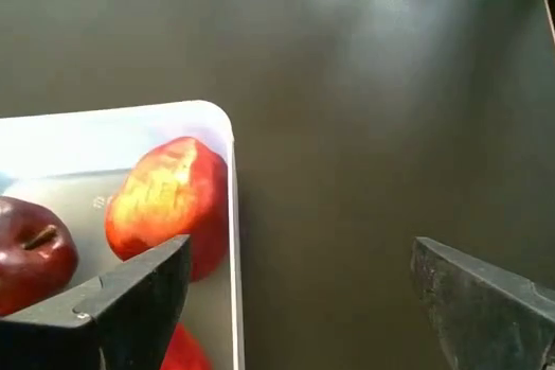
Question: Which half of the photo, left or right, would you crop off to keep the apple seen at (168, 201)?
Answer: Right.

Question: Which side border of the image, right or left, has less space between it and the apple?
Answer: Left.

